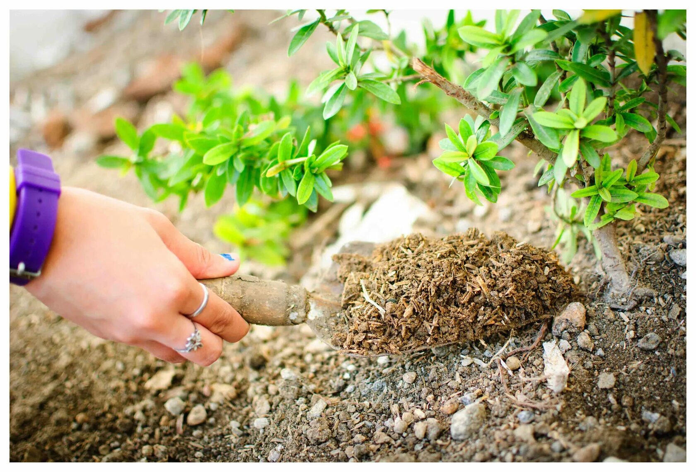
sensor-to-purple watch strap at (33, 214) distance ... 13.2 inches
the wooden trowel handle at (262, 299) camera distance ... 16.6 inches
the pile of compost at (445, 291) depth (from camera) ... 15.6 inches
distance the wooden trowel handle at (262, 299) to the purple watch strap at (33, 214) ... 6.2 inches
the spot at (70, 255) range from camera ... 13.5 inches
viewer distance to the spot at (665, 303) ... 15.6 inches
